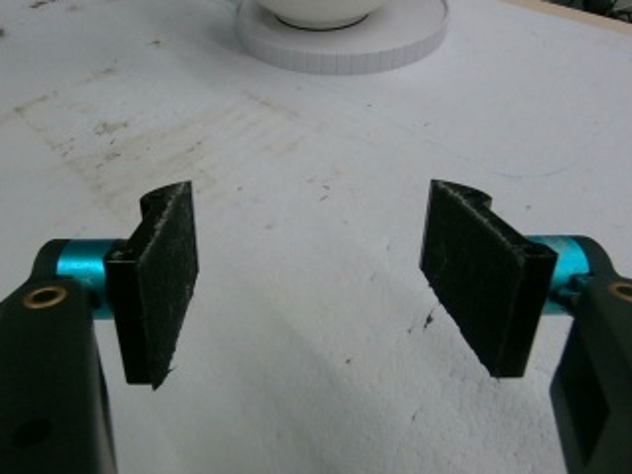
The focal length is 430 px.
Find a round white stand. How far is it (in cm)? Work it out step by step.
Location: (340, 34)
Edges: (237, 37), (443, 37)
Span in pixels = 443 − 237 = 206 px
Actual span ≈ 15.1 cm
Distance from the camera = focal length × actual span / span in pixels = 430 × 15.1 / 206 = 31.5 cm
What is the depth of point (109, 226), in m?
0.21
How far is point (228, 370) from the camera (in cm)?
16.0
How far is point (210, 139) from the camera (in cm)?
25.5
